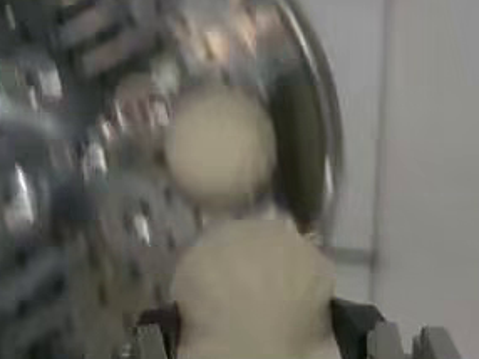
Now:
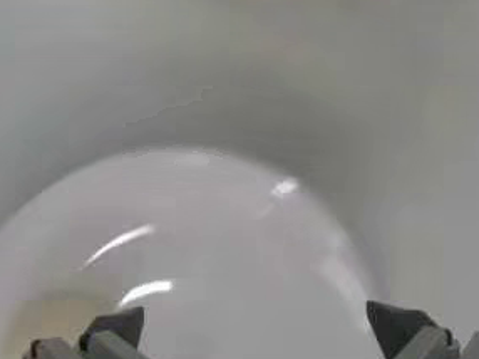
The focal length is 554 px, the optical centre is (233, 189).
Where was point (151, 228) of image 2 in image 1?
out of view
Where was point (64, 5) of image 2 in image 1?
out of view
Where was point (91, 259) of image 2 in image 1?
out of view
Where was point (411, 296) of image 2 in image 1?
out of view
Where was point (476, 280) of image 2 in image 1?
out of view
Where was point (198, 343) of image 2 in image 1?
out of view
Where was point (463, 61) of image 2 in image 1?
out of view
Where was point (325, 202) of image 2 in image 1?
out of view
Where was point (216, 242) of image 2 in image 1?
out of view
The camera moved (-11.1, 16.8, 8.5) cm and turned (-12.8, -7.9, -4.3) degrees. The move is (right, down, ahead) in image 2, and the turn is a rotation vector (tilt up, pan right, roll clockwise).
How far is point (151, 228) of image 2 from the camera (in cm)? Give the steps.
In image 1: out of view, so can't triangulate
Estimated depth: about 39.0 cm
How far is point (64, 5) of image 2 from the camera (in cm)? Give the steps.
In image 1: out of view, so can't triangulate
Estimated depth: about 37.0 cm
